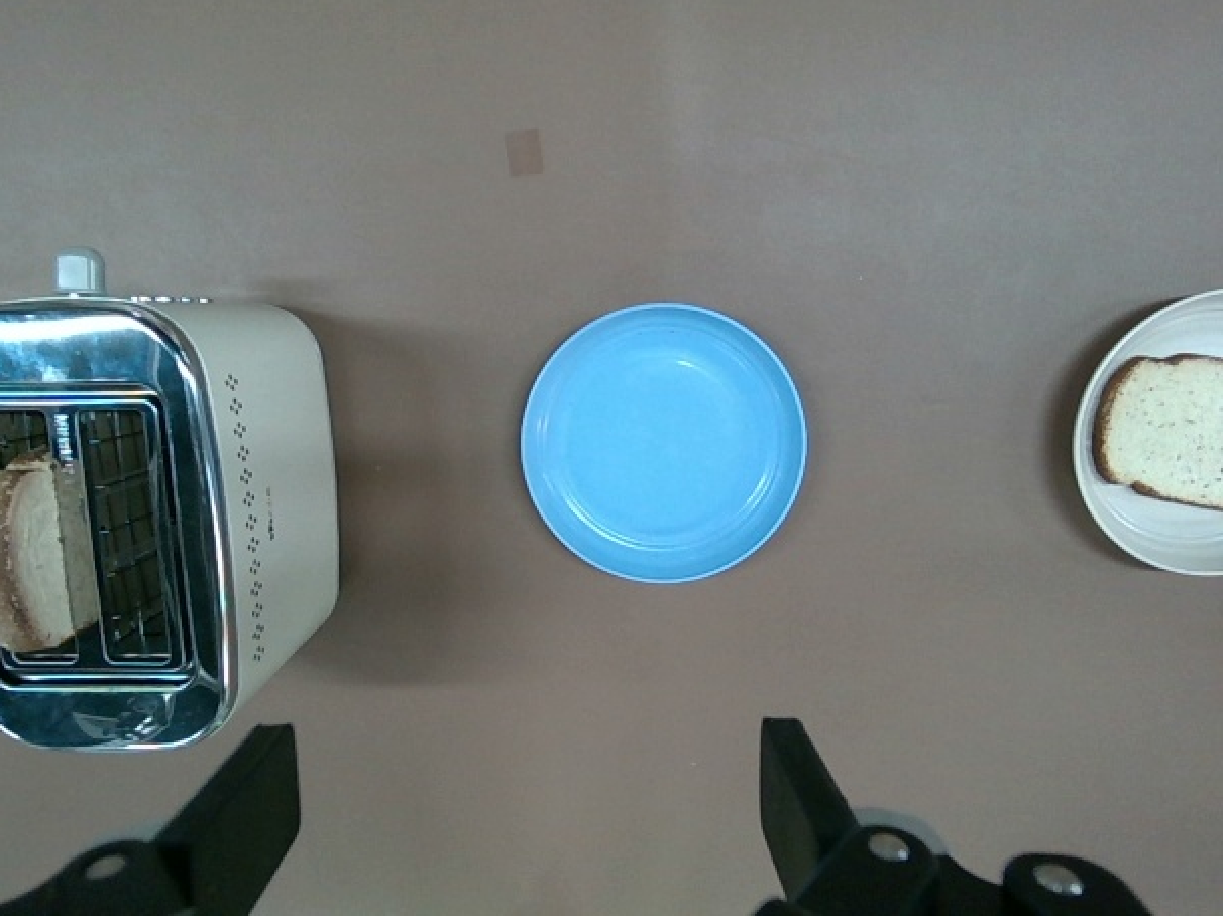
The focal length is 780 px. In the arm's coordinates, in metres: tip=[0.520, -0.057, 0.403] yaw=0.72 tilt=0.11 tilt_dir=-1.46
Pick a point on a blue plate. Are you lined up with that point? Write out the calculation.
Blue plate: at (664, 420)
Where the gripper would land: (605, 426)
Offset right in the image ≈ 0.042 m
Offset up in the image ≈ 0.004 m
Image right, in the arm's axes = (cos(yaw), sin(yaw)) = (cos(0.72), sin(0.72)) = (0.752, 0.659)
Image up, in the arm's axes = (-sin(yaw), cos(yaw)) = (-0.659, 0.752)
Move = offset right * image right + offset up * image up = 0.042 * (0.752, 0.659) + 0.004 * (-0.659, 0.752) = (0.029, 0.031) m
Goal = tip + move = (0.520, -0.057) + (0.029, 0.031) = (0.549, -0.026) m
Length of the move = sqrt(0.029^2 + 0.031^2) = 0.042 m
Lined up (within 0.02 m)? 0.042 >= 0.02, so no
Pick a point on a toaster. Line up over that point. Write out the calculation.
Toaster: at (184, 412)
Where the gripper would land: (605, 426)
Offset right in the image ≈ -0.209 m
Offset up in the image ≈ 0.037 m
Image right, in the arm's axes = (cos(yaw), sin(yaw)) = (cos(0.72), sin(0.72)) = (0.752, 0.659)
Image up, in the arm's axes = (-sin(yaw), cos(yaw)) = (-0.659, 0.752)
Move = offset right * image right + offset up * image up = -0.209 * (0.752, 0.659) + 0.037 * (-0.659, 0.752) = (-0.182, -0.110) m
Goal = tip + move = (0.520, -0.057) + (-0.182, -0.110) = (0.338, -0.167) m
Length of the move = sqrt((-0.182)^2 + (-0.110)^2) = 0.213 m
Lined up to begin with (within 0.02 m)? 0.213 >= 0.02, so no
